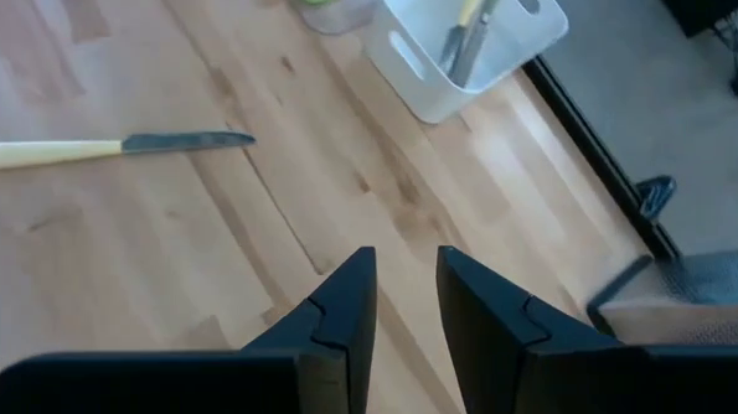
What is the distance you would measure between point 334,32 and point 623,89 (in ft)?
6.564

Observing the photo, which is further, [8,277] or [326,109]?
[326,109]

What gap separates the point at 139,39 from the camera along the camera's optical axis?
0.366m

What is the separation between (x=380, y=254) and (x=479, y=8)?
285 millimetres

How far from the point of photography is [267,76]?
39.5 cm

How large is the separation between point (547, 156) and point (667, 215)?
5.565 ft

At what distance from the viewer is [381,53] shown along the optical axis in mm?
414

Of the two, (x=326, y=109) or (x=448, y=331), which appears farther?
(x=326, y=109)

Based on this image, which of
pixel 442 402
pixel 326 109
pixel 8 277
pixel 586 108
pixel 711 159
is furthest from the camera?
pixel 711 159

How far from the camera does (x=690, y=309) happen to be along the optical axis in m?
0.338

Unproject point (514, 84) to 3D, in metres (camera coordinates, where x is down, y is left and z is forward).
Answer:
(-0.152, -0.180, 0.494)

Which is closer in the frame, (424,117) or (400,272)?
(400,272)

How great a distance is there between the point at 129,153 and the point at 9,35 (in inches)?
5.50

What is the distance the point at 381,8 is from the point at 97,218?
301 mm

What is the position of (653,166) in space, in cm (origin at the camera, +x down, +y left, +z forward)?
(-18.6, -131.0, 181.9)

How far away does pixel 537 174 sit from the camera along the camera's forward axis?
46.4 cm

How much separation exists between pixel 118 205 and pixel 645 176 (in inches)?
80.80

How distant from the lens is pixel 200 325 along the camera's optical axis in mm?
316

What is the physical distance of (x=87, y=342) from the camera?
0.291 m

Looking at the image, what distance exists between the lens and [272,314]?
33.4cm

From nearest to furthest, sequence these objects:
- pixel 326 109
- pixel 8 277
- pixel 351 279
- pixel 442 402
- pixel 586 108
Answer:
pixel 351 279 < pixel 8 277 < pixel 442 402 < pixel 326 109 < pixel 586 108

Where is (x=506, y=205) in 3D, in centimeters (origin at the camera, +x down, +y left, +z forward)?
(-0.2, -15.0, 43.7)

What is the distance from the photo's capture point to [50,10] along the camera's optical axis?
34.9 cm
